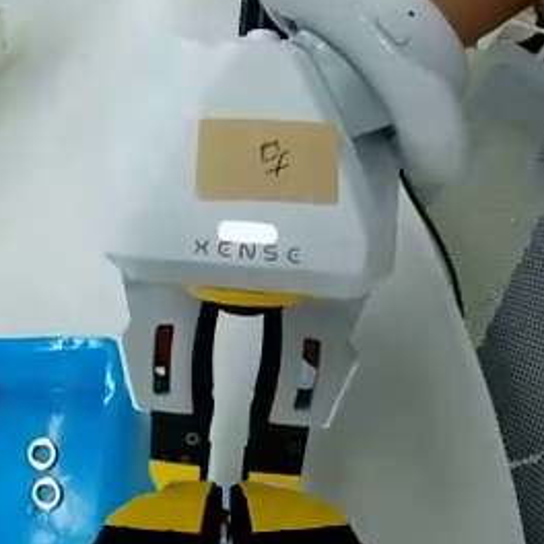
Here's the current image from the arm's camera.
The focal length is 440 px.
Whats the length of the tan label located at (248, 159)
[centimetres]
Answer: About 2.5 cm
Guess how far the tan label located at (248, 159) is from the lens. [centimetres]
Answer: About 7.6 cm
